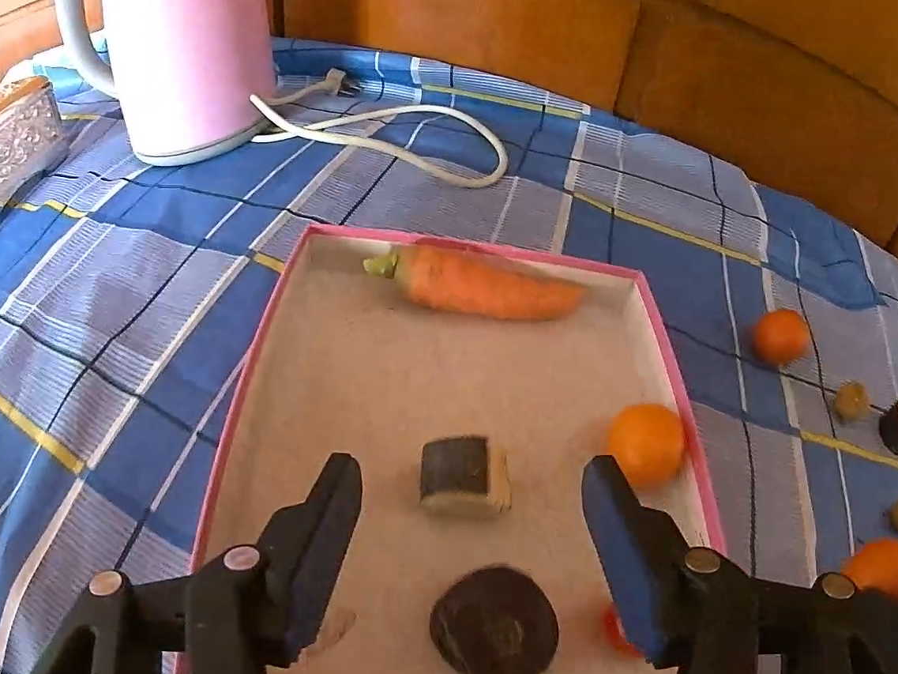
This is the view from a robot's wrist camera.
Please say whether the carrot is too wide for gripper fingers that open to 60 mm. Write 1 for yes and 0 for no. 0
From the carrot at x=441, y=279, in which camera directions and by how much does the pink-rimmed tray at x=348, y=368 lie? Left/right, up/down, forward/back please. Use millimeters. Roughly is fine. left 42 mm, down 43 mm, back 13 mm
